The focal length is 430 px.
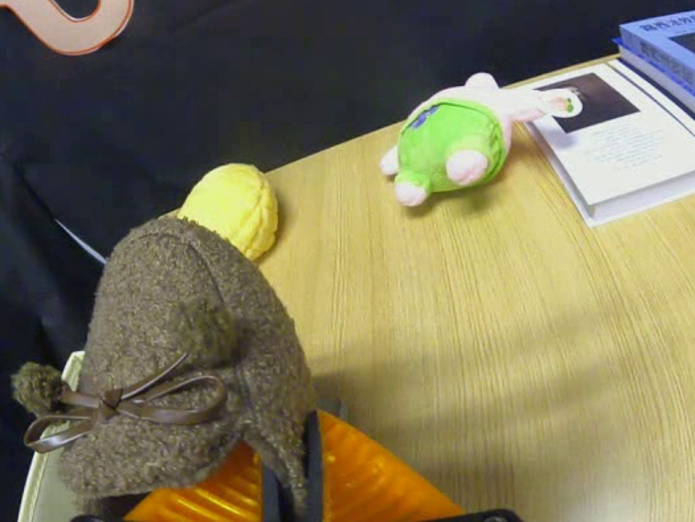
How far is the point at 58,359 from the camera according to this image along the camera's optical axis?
806 millimetres

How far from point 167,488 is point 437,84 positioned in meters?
0.711

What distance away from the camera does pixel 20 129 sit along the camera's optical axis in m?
0.689

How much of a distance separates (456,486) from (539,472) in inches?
2.53

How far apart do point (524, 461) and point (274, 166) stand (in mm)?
693

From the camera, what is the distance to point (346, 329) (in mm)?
433

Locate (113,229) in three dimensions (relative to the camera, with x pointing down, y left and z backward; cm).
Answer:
(-7.8, 54.7, -91.1)

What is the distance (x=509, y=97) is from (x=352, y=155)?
0.960 feet

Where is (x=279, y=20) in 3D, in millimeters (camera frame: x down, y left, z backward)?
(-425, 94, -569)

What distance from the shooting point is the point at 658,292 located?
0.992 feet

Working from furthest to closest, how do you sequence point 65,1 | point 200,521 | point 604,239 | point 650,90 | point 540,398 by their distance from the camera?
1. point 65,1
2. point 650,90
3. point 604,239
4. point 540,398
5. point 200,521

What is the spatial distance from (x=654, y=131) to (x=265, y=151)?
2.089 feet

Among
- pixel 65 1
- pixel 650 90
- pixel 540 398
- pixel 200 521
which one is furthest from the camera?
pixel 65 1

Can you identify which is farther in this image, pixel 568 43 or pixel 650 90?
pixel 568 43

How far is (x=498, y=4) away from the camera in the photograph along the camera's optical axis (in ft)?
1.731

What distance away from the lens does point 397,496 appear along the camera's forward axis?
0.303 feet

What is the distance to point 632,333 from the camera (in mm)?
295

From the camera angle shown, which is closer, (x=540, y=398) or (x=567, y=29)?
(x=540, y=398)

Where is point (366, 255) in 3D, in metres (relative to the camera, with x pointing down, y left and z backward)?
(-0.007, -0.021, -0.492)

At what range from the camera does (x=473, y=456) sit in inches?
11.55

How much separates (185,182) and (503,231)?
25.49 inches

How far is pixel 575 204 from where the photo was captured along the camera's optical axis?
0.401 metres

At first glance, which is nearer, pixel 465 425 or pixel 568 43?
pixel 465 425
